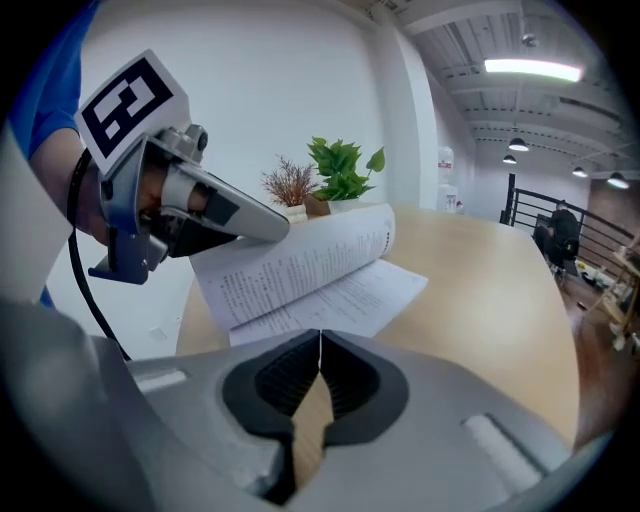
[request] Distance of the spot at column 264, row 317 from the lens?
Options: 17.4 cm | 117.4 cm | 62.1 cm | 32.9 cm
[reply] 17.4 cm
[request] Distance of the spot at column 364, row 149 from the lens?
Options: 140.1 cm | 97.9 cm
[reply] 97.9 cm
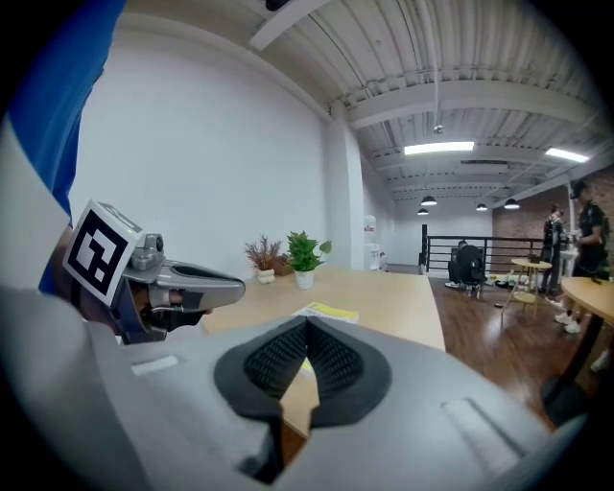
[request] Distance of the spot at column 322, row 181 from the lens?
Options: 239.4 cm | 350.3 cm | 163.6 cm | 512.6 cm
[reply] 163.6 cm
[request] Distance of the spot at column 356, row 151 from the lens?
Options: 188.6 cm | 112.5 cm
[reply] 188.6 cm
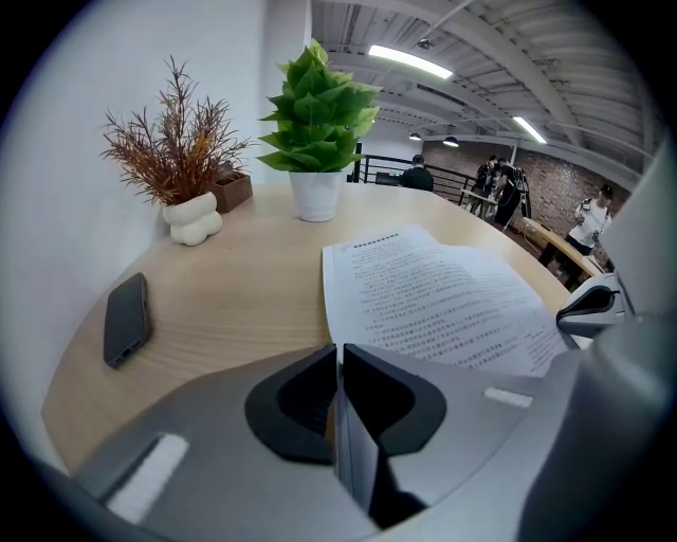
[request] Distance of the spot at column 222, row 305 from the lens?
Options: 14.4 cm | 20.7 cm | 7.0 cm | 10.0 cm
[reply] 14.4 cm
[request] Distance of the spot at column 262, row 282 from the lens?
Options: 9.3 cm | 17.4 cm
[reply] 17.4 cm
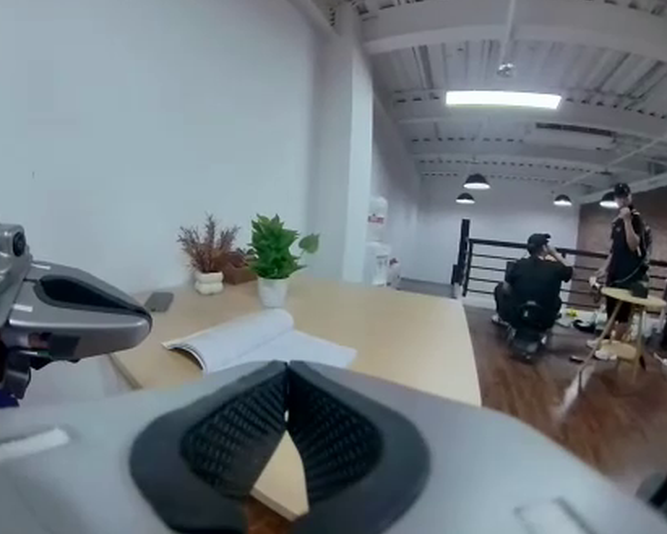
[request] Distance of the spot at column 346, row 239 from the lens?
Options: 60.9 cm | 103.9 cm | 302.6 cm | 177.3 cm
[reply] 177.3 cm
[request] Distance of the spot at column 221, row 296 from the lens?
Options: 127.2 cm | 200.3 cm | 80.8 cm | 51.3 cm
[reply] 80.8 cm
